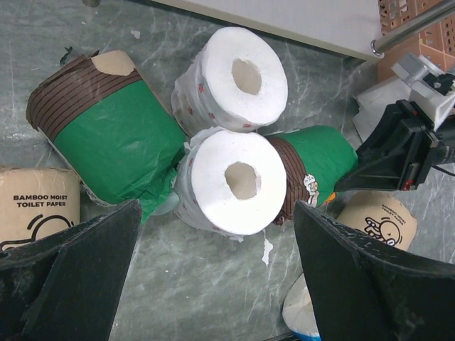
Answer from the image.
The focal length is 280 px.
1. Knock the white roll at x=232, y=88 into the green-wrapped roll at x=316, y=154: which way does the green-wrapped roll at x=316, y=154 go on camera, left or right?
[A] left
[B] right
[B]
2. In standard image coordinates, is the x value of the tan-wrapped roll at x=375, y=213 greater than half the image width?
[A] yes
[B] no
[A]
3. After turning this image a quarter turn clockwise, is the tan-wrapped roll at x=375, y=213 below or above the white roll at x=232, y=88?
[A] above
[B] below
[B]
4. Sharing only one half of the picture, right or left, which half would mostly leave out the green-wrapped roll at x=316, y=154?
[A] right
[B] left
[B]
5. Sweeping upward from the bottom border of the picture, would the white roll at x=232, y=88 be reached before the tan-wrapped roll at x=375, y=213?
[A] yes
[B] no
[B]
